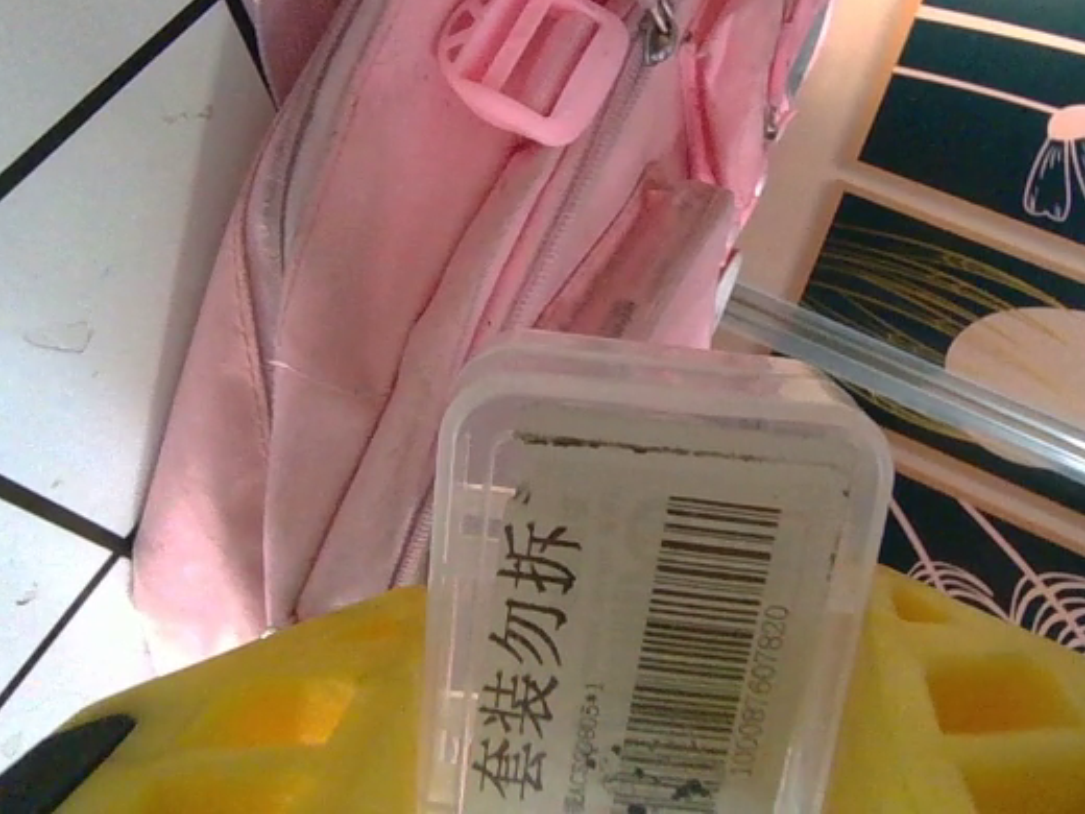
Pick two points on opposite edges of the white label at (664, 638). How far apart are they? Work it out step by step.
Real size ≈ 2.8 cm
Edge pixels: (490, 623), (810, 651)
Size in the image = √((810 − 490)² + (651 − 623)²) = 321 px
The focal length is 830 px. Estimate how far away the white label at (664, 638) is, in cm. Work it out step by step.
Depth = focal length × real size / size in the image = 830 × 2.8 / 321 = 7.2 cm
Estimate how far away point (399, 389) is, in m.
0.180
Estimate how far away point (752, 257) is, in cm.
91.7
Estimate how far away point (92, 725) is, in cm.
6.1
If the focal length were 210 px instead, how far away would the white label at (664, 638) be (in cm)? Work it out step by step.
Depth = focal length × real size / size in the image = 210 × 2.8 / 321 = 1.8 cm
